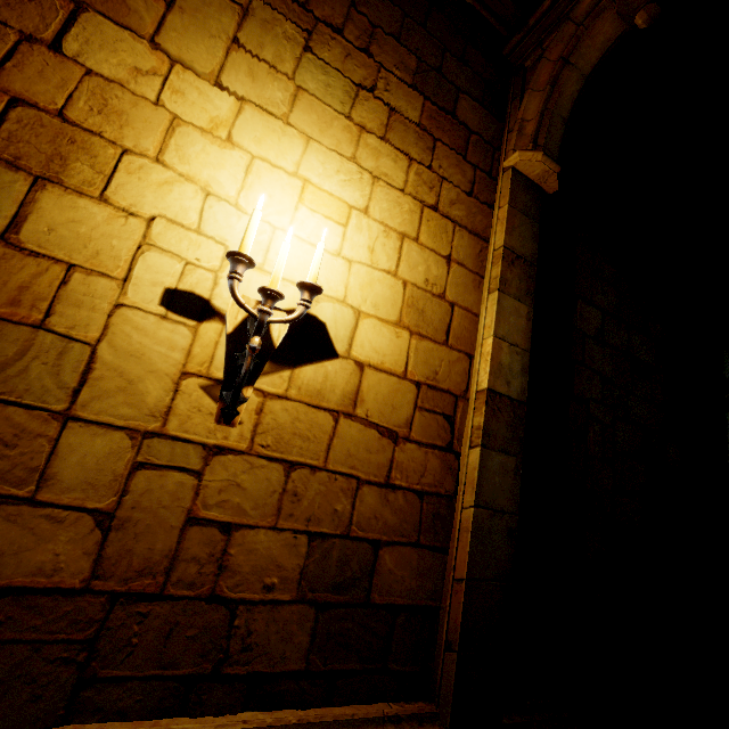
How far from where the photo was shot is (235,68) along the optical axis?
1986 millimetres

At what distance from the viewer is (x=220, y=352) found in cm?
171

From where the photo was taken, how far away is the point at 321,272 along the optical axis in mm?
2021

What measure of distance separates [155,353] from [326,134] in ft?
5.31

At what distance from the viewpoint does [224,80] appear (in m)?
1.96

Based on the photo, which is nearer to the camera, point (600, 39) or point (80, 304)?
point (80, 304)

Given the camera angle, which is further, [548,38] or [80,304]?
[548,38]

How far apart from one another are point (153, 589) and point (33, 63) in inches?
89.2

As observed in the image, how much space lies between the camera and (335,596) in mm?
1763

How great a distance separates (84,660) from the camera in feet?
4.35

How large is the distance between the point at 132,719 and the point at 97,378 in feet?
4.23

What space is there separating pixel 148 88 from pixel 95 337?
4.11ft

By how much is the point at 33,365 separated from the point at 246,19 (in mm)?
2159

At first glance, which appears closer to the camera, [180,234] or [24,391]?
[24,391]

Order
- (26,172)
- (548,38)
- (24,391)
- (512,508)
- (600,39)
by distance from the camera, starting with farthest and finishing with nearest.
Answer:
(548,38) → (600,39) → (512,508) → (26,172) → (24,391)

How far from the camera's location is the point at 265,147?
200 centimetres

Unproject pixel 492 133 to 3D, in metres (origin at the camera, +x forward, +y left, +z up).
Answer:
(2.95, -1.04, 1.87)

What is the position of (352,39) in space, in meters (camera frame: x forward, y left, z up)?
(2.42, 0.08, 2.16)

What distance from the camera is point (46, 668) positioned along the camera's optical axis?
1.27 m

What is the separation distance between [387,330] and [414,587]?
1421mm

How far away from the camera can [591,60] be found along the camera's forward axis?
2.78 m

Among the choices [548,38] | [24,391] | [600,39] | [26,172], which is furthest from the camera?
[548,38]

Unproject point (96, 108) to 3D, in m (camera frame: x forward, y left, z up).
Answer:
(1.64, 1.21, 1.15)
